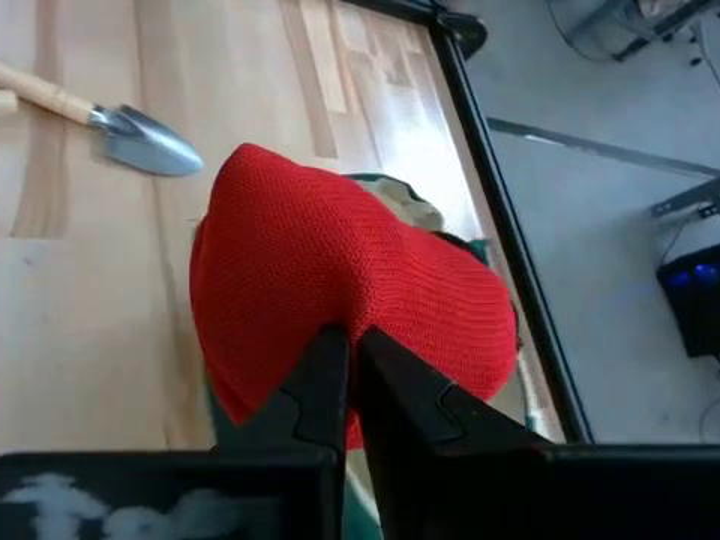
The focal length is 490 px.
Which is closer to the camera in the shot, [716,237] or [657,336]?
[657,336]

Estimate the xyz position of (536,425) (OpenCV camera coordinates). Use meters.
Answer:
(0.159, 0.141, 0.462)

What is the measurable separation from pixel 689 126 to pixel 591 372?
2538 mm

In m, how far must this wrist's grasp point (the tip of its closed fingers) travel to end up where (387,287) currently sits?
0.023

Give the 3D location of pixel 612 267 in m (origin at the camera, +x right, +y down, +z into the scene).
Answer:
(1.161, -0.011, 2.382)

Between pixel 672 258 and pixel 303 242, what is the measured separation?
3.074 metres

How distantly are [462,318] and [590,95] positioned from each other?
3217 millimetres

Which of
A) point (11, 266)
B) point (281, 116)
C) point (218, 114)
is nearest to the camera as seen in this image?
point (11, 266)

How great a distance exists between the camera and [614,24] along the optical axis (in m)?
3.071

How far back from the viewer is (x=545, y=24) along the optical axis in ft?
9.574

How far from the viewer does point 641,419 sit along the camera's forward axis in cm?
208.4

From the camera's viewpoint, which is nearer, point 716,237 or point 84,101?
point 84,101

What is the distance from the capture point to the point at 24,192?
277 millimetres

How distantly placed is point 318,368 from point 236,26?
42.7 centimetres

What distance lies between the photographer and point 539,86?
262.0 centimetres

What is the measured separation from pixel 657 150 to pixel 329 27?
3.289m

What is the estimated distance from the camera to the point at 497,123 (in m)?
2.259

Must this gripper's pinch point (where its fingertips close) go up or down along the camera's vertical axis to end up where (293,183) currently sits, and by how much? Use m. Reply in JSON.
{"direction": "up", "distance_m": 0.041}

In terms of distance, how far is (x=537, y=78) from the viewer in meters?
2.637

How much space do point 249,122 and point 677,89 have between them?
4.280 m

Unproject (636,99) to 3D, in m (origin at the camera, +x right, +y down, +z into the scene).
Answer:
(1.753, -1.087, 3.278)

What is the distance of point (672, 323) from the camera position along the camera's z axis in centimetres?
250.6

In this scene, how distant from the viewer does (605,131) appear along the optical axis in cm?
286.0

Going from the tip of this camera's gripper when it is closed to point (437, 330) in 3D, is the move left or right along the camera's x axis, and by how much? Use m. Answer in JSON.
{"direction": "right", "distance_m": 0.021}

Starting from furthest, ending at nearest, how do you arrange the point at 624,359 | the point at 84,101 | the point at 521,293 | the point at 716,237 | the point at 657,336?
the point at 716,237 > the point at 657,336 > the point at 624,359 > the point at 521,293 > the point at 84,101

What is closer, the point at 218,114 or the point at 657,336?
the point at 218,114

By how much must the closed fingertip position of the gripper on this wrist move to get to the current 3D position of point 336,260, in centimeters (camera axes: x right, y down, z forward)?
(-0.6, -2.0, 1.3)
